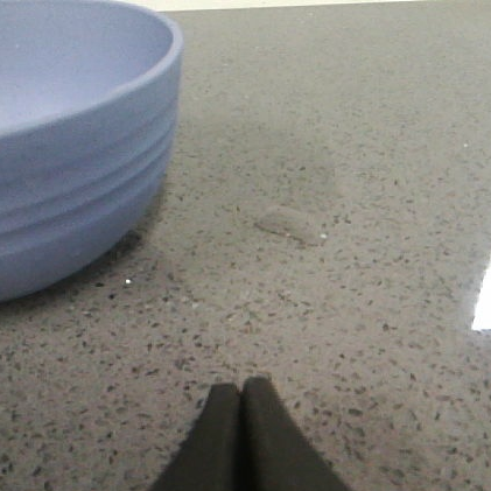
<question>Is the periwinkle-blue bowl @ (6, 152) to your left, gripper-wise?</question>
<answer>Yep.</answer>
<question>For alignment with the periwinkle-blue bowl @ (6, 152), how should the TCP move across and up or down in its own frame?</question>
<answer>5.4 cm left, 5.0 cm up.</answer>
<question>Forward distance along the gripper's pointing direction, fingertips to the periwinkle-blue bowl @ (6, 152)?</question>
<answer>3.2 cm.</answer>
